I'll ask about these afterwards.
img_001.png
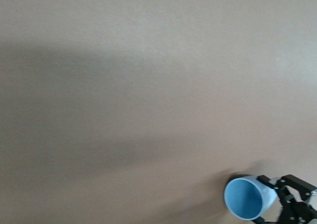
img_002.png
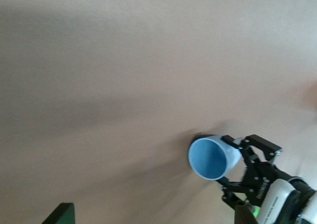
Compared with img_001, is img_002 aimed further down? Yes
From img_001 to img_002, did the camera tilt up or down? Down
